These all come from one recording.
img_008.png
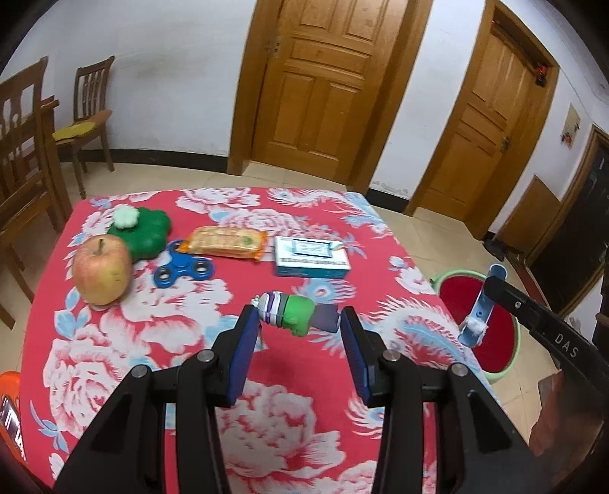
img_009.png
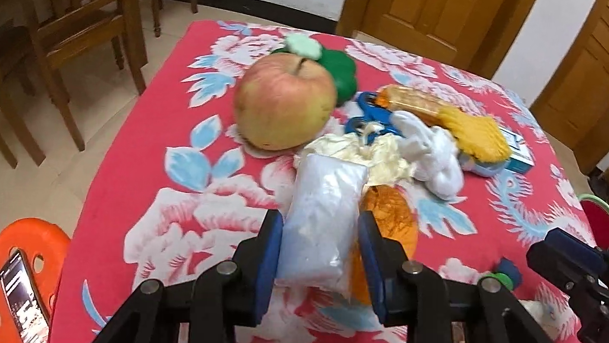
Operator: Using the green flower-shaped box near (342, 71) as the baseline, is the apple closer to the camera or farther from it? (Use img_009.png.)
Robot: closer
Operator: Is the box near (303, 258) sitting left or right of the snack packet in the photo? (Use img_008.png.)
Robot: right
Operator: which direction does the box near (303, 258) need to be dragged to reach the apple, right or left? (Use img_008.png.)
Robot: left
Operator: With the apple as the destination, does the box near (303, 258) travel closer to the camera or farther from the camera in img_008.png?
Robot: closer
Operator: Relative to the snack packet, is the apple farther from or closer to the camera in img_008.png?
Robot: closer
